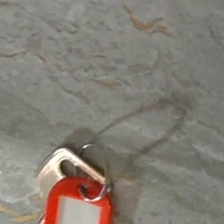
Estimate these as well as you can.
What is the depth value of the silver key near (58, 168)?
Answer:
138 millimetres
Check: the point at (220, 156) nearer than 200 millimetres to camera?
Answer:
yes
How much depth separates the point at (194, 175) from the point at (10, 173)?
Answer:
24 millimetres
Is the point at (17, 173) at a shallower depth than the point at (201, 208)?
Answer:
no
